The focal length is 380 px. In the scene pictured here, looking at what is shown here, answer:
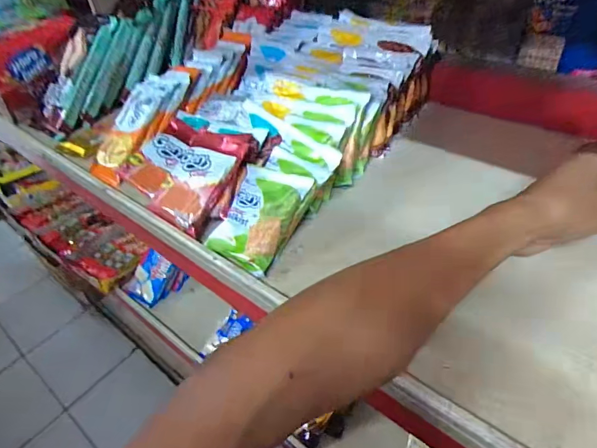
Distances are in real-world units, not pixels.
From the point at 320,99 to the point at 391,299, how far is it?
256mm

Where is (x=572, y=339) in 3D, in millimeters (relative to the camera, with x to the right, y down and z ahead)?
(196, 83, 272)

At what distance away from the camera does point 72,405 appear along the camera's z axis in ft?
3.922

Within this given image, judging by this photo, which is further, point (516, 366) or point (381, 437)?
point (381, 437)

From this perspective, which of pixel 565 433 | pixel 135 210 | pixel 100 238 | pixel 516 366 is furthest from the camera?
pixel 100 238

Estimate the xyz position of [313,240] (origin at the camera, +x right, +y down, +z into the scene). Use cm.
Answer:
(1.4, 1.6, 37.0)

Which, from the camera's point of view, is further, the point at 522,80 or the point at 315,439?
the point at 315,439

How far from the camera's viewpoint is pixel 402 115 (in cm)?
48.6

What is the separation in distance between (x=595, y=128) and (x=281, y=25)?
0.438 meters

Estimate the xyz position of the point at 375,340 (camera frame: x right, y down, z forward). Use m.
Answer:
(0.049, 0.074, 0.241)

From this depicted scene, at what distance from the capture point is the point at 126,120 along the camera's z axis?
0.468 meters

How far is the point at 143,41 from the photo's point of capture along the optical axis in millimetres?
587

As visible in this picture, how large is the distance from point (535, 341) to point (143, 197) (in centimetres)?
38.8

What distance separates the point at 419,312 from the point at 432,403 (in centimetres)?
5.7

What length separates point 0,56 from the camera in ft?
1.941

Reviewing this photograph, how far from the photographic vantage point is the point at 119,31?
55.8 cm

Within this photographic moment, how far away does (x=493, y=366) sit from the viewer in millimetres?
263

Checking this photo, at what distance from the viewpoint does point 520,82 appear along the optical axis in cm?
48.3

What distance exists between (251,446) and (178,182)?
0.862ft

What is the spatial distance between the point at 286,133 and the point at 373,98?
0.101m

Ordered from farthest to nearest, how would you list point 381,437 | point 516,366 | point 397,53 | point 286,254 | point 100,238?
point 100,238 → point 381,437 → point 397,53 → point 286,254 → point 516,366

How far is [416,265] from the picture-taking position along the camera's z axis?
26.2 centimetres

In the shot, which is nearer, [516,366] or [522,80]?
[516,366]
